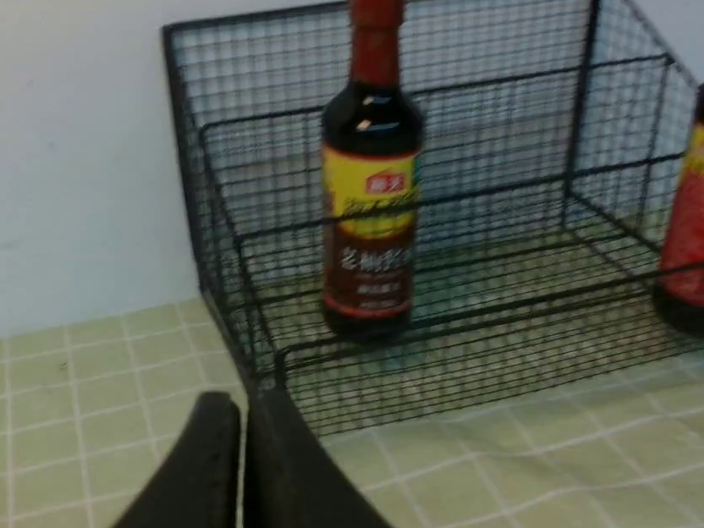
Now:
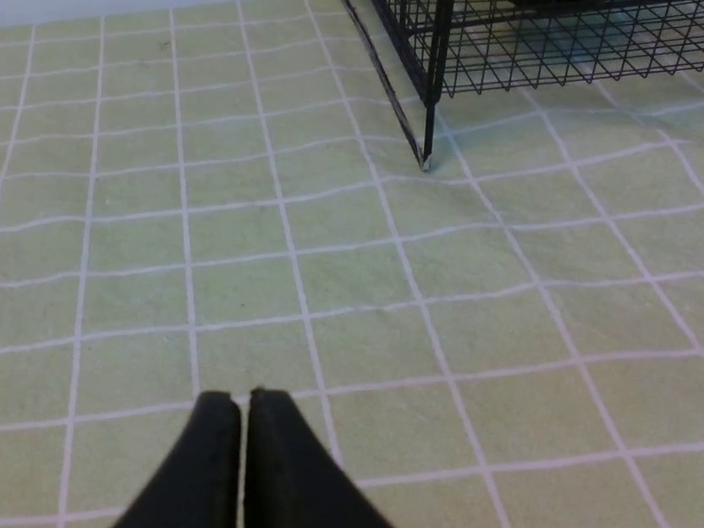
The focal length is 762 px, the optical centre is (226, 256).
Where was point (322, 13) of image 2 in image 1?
[197, 324]
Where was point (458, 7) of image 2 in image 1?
[304, 317]
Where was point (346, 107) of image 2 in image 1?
hidden
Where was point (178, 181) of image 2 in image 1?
[85, 521]
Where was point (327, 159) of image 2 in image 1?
hidden
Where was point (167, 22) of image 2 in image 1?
[66, 340]
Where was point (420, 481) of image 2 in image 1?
out of view
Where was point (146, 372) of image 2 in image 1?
out of view
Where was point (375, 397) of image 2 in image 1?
out of view
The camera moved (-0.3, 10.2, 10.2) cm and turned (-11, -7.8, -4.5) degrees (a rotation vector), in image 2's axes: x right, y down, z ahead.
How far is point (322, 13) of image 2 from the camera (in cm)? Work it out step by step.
Match in image 1: (197, 324)
Lens distortion: small
With the camera's turn undone = (197, 324) rotated by (11, 7.8, 4.5) degrees = (302, 179)
Disparity in y = 179 - 13 = 166 px
Pixels from centre = 179 - 256 = -77 px
Depth = (focal length × move down - pixels from centre × move ahead) / disparity = (762 × 10.2 - (-77) × 10.2) / 166 = (7772.4 - (-785.4)) / 166 = 8557.8 / 166 = 51.6 cm
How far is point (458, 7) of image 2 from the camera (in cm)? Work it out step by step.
Match in image 1: (304, 317)
Lens distortion: small
With the camera's turn undone = (304, 317) rotated by (11, 7.8, 4.5) degrees = (412, 180)
Disparity in y = 180 - 7 = 173 px
Pixels from centre = 180 - 256 = -76 px
Depth = (focal length × move down - pixels from centre × move ahead) / disparity = (762 × 10.2 - (-76) × 10.2) / 173 = (7772.4 - (-775.2)) / 173 = 8547.6 / 173 = 49.4 cm
